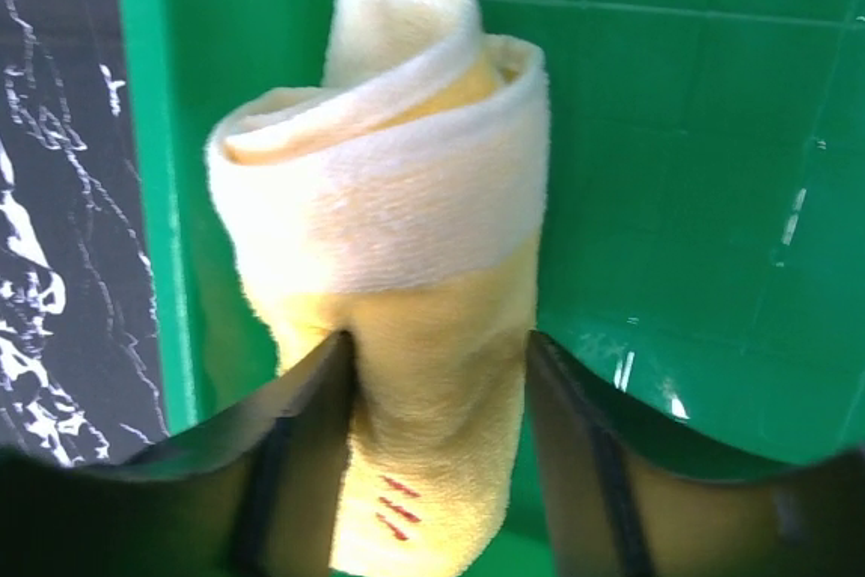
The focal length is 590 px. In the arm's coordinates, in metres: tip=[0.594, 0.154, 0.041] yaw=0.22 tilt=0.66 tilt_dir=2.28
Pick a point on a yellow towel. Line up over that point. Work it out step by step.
Yellow towel: at (377, 195)
Spot straight below the gripper: (439, 345)
Offset right in the picture ≈ -0.001 m
Offset up in the picture ≈ 0.043 m
Picture right, in the arm's axes = (cos(yaw), sin(yaw)) = (cos(0.22), sin(0.22)) = (0.976, 0.218)
Picture up, in the arm's axes = (-sin(yaw), cos(yaw)) = (-0.218, 0.976)
Move = offset right × picture right + offset up × picture up = -0.001 × (0.976, 0.218) + 0.043 × (-0.218, 0.976) = (-0.010, 0.042) m
Goal = tip + move = (0.594, 0.154) + (-0.010, 0.042) = (0.584, 0.196) m
Length of the move = √((-0.010)² + 0.042²) = 0.043 m
Already lined up (within 0.02 m)? 0.043 ≥ 0.02, so no
